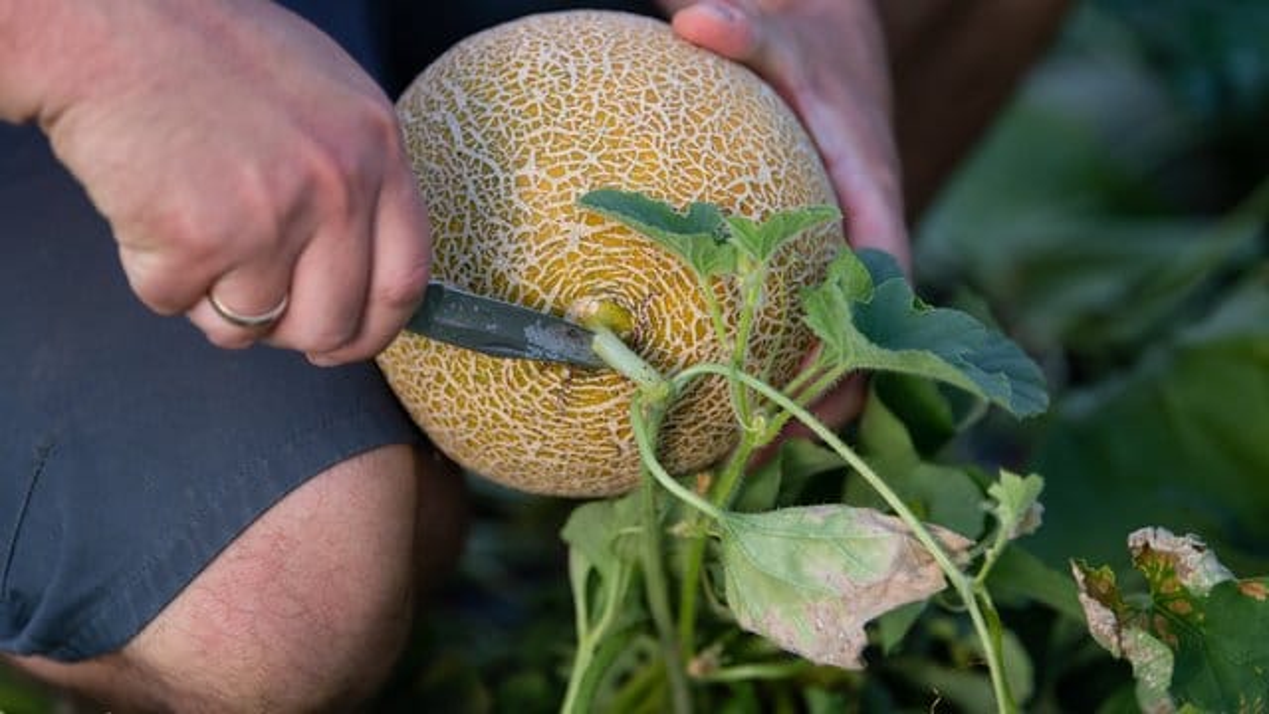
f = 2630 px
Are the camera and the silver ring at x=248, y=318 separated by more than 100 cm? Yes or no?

no

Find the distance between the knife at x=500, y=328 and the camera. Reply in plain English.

I'd say 82.3 cm.

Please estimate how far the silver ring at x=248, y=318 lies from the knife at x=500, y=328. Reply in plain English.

Around 8.7 cm, point to point.

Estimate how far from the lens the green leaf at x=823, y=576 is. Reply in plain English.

79.3 cm, roughly.

